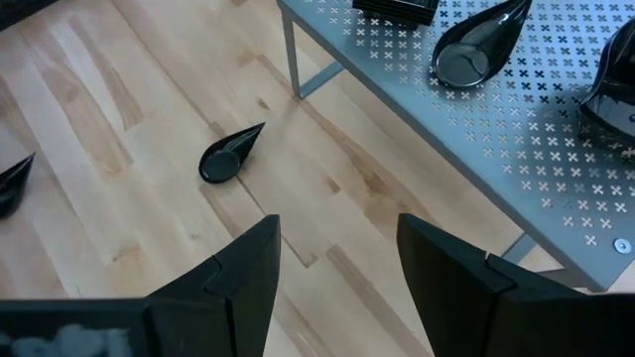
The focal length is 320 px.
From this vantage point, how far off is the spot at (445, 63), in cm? 24.4 cm
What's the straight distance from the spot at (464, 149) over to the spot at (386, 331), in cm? 20.5 cm
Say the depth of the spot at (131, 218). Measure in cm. 37.7 cm
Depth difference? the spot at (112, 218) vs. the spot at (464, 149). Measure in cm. 15.4 cm
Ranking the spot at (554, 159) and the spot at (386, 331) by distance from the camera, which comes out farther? The spot at (386, 331)
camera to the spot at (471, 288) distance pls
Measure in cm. 6.7 cm
